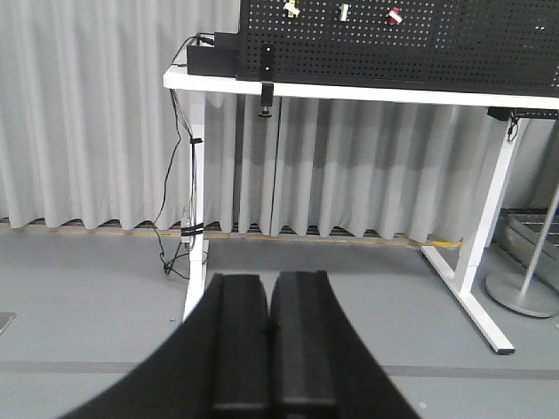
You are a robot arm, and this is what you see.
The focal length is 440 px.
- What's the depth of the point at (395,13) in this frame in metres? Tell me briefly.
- Approximately 1.04 m.
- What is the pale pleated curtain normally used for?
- It is normally used to screen off or divide an area.
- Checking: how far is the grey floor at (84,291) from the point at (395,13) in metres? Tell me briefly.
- Looks like 1.38 m.
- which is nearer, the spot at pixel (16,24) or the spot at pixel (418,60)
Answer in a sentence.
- The spot at pixel (418,60) is closer.
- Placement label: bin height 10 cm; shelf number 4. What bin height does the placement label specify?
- 10 cm
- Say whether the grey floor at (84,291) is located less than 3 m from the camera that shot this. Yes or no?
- yes
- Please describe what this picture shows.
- The picture shows a white-framed table with a dark perforated board above it, standing on a grey floor in front of pale pleated curtains, with dark gripper parts in the foreground.
